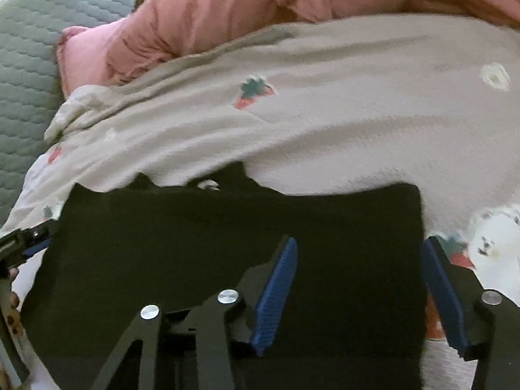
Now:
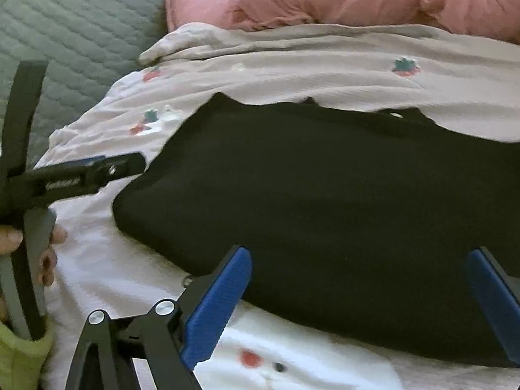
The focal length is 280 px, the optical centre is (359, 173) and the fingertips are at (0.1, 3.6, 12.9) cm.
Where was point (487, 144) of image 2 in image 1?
[325, 204]
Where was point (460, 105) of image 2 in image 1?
[311, 135]
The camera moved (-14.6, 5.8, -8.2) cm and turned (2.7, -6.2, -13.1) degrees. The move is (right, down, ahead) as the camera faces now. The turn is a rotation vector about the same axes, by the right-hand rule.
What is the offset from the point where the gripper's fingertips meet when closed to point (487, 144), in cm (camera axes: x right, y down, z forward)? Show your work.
In image 1: (325, 204)
Lens distortion: too large to triangulate
Depth by eye ≈ 26.5 cm
Right of the camera ≈ 13.2 cm
Down from the camera ≈ -3.0 cm
Offset = (right, down, depth) - fingertips = (13.2, -3.0, 26.5) - (0.1, 3.6, 12.9) = (13.1, -6.6, 13.6) cm
Between the fingers? no
